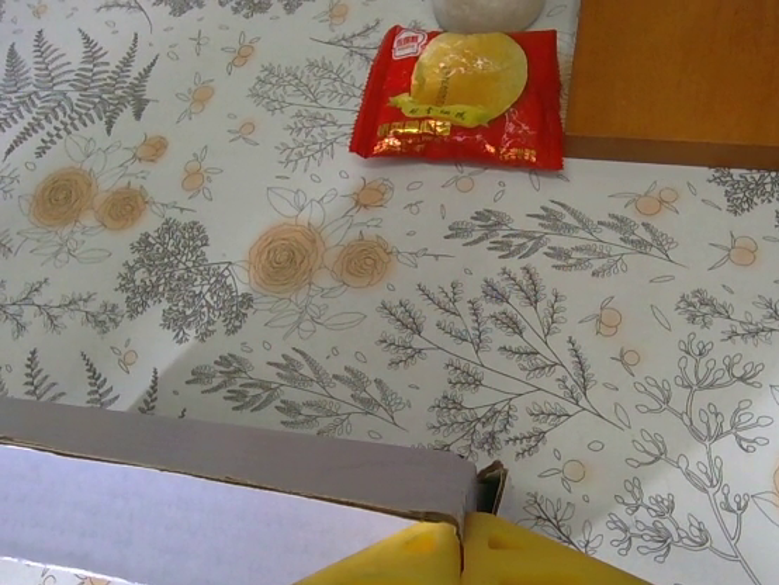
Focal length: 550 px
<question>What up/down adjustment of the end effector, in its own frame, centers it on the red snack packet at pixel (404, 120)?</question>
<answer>up: 54 millimetres</answer>
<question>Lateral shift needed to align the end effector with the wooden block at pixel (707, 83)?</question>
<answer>right: 121 millimetres</answer>
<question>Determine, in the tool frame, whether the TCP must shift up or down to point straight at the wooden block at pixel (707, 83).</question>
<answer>up</answer>
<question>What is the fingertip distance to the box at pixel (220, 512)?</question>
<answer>42 millimetres</answer>
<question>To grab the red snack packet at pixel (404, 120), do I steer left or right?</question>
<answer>left</answer>
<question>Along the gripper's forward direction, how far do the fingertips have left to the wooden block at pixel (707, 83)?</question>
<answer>214 millimetres</answer>
